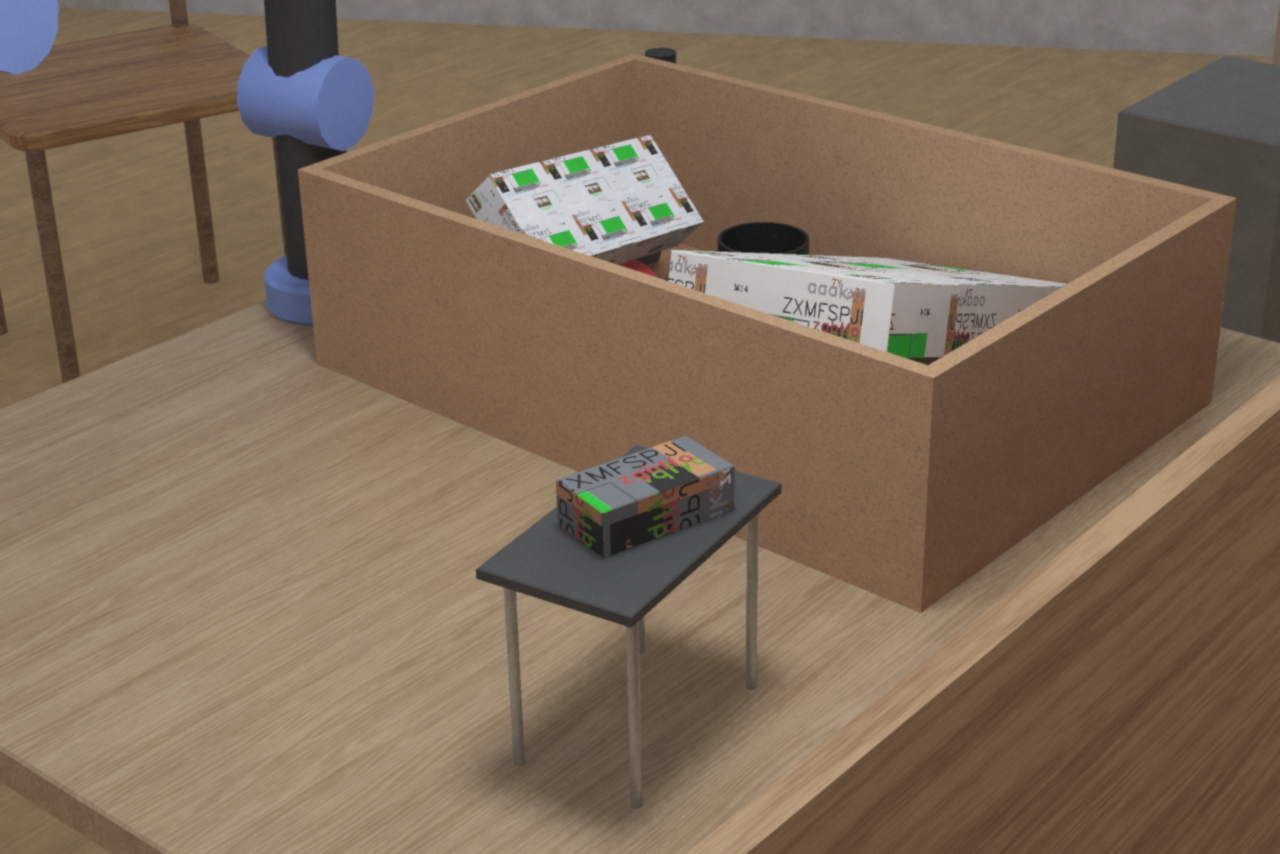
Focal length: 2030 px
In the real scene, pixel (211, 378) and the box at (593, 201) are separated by 0.35 meters, point to point.
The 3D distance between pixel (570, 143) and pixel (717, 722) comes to 0.75 meters.
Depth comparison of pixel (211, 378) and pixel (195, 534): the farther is pixel (211, 378).
